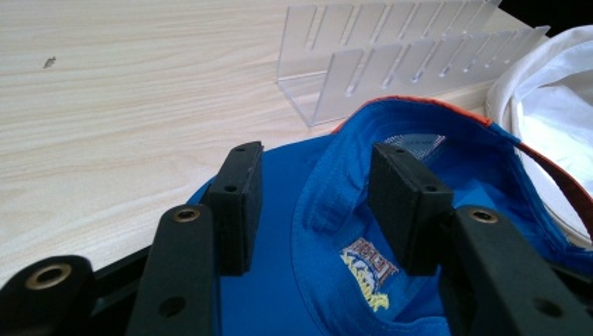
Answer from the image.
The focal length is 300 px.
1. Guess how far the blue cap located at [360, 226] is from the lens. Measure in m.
~0.190 metres
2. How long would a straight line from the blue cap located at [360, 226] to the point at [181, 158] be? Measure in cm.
~12.7 centimetres
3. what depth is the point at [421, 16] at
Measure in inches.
~12.3 inches
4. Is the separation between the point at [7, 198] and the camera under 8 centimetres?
nope
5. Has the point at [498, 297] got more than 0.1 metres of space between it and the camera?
nope
